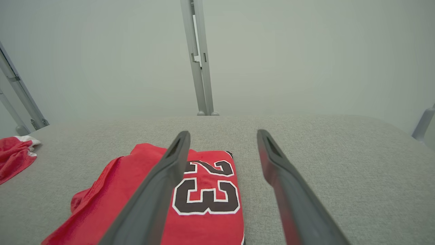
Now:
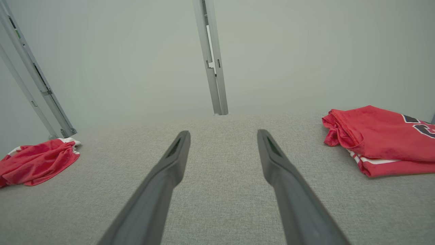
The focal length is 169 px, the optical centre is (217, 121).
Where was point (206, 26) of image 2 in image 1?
[193, 16]
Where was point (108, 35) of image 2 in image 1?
[82, 18]
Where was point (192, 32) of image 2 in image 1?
[177, 21]
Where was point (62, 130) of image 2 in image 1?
[32, 120]
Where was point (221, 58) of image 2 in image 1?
[208, 52]
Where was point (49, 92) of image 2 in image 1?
[17, 79]
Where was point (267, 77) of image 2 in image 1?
[256, 76]
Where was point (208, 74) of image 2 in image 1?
[192, 67]
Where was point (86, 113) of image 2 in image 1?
[58, 103]
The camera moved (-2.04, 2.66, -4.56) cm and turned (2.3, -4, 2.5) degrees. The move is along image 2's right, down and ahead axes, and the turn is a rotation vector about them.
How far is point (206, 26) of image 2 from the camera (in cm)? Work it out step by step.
Same point in image 1: (193, 16)
Lens distortion: small
Without the rotation = (193, 16) rotated by (-2.3, 4, -2.5) degrees = (201, 27)
Shift in x = 201 - 206 = -5 px, too small to triangulate
Depth by eye ≈ 70.6 cm
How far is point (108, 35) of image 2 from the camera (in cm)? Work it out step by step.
Same point in image 1: (82, 18)
Lens distortion: too large to triangulate
Depth by eye ≈ 79.6 cm
